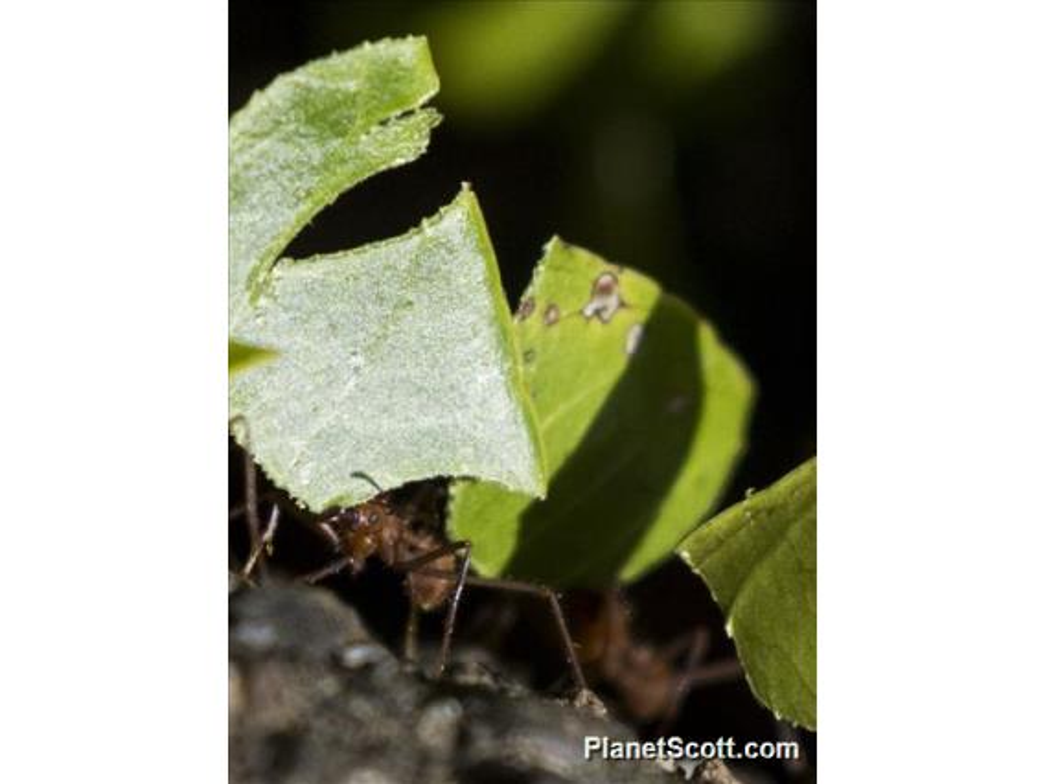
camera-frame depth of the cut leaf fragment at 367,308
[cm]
I'd say 13.5 cm.
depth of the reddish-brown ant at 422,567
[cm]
I'd say 14.0 cm.
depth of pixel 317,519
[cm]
I'd say 13.9 cm.
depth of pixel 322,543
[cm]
I'd say 14.0 cm.
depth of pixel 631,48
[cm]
I'd say 15.2 cm.
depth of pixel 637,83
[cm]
I'd say 15.3 cm.
